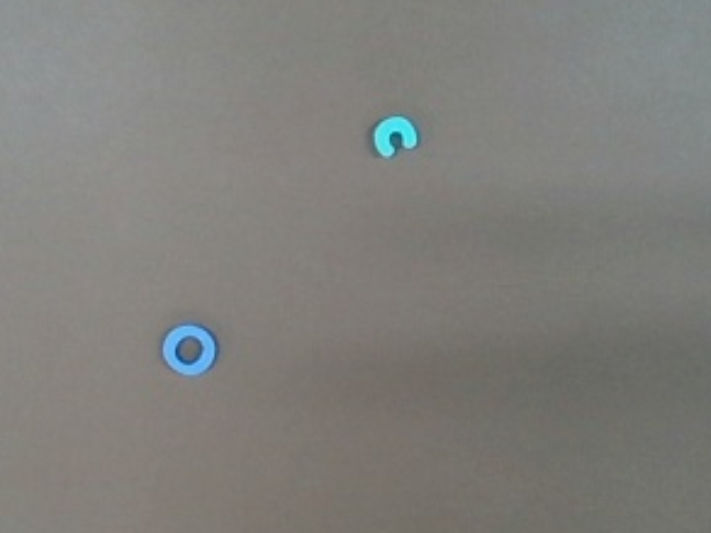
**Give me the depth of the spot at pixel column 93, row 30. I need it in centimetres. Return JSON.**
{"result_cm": 56}

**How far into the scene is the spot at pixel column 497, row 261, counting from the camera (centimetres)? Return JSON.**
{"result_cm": 61}

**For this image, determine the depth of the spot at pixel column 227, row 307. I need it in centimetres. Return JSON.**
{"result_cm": 59}

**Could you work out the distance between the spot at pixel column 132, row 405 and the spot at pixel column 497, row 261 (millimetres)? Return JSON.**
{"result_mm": 249}

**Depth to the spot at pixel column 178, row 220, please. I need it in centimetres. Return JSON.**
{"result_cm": 58}

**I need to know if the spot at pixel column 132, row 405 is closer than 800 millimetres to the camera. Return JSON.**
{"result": true}

